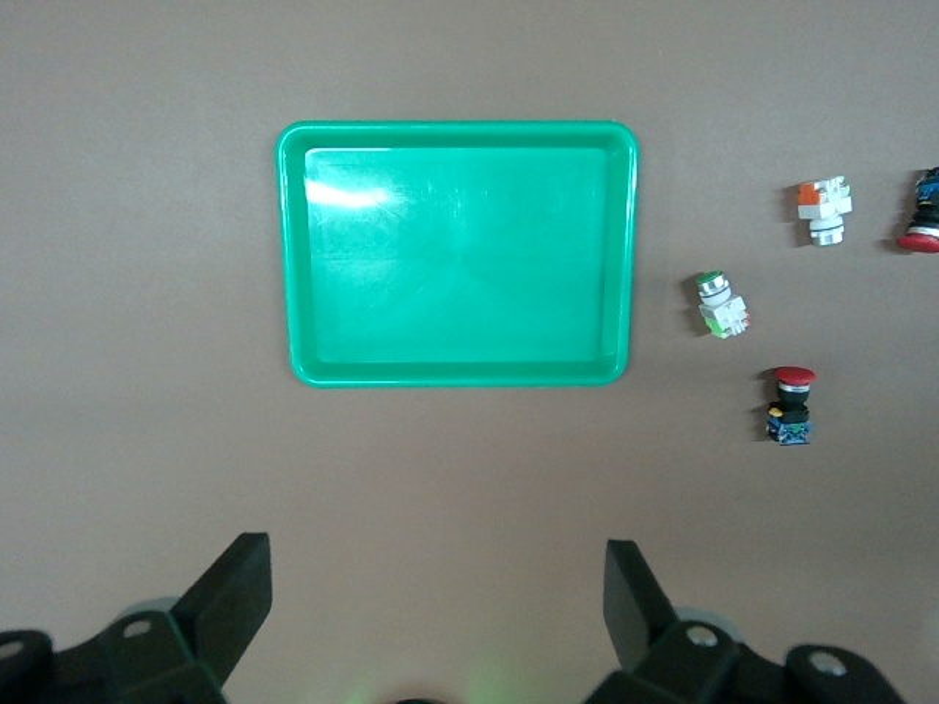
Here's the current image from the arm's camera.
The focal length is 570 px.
(1) How far ahead of your fingertips is the green tray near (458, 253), counting only the way the gripper faces? [millimetres] A rough figure will do. Leave out the unit.
Solution: 417
(2) up or down in the picture so the gripper points at the green tray
Solution: up
